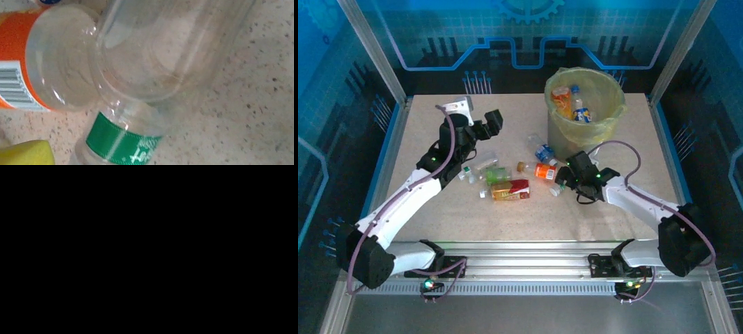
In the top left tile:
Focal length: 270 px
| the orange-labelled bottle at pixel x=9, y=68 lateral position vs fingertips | 8.1 centimetres left. |
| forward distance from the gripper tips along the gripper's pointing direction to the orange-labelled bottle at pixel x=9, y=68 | 3.9 centimetres. |
